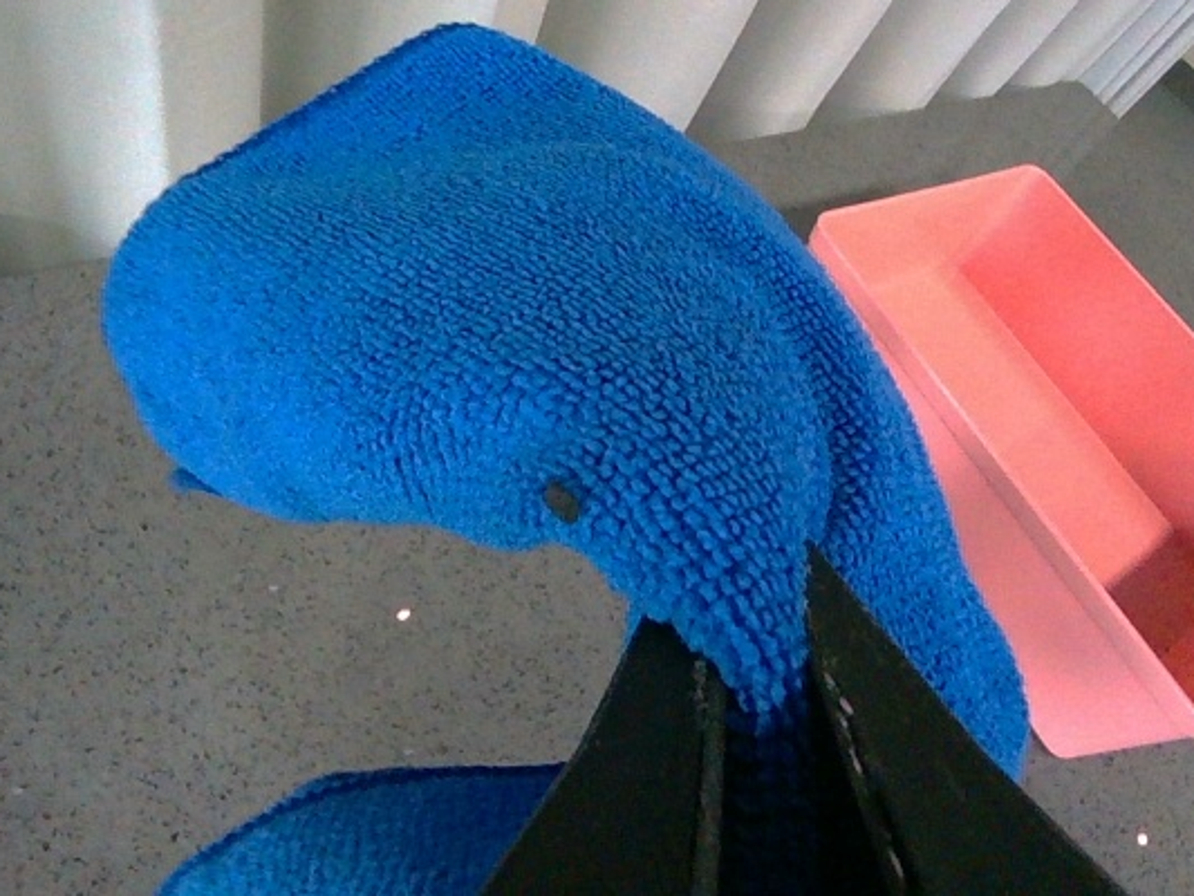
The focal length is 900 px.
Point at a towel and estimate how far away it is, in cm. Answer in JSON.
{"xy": [467, 301], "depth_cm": 10.1}
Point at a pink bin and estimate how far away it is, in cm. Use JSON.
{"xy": [1159, 547], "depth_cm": 59.5}
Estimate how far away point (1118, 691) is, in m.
0.431
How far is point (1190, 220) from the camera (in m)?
0.922
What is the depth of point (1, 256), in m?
0.467
